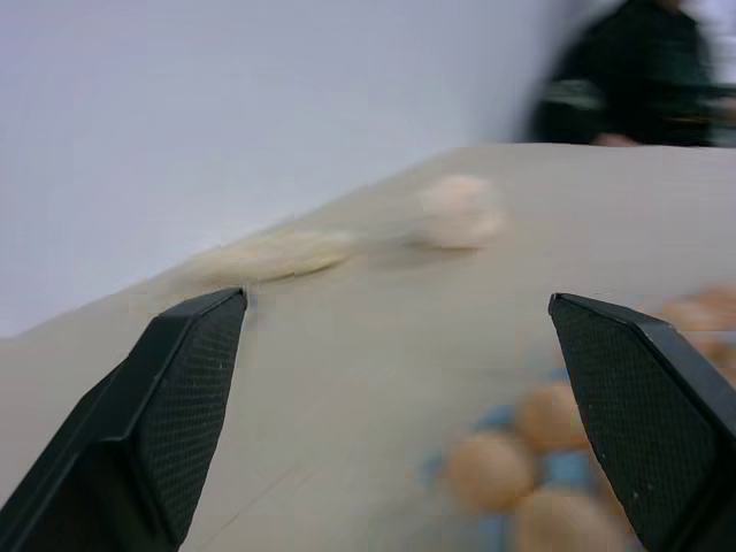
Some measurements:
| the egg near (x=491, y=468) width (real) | 40mm |
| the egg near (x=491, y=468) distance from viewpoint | 197mm |
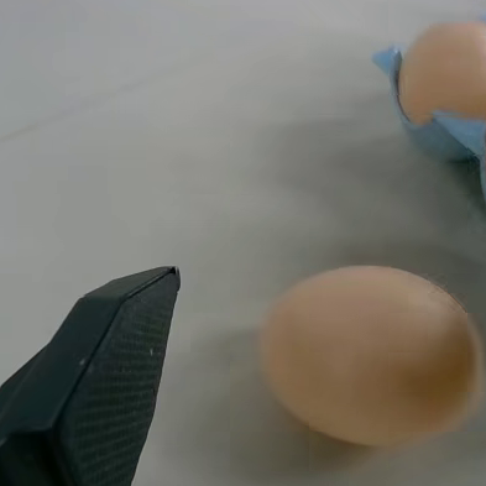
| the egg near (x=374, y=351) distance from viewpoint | 95mm |
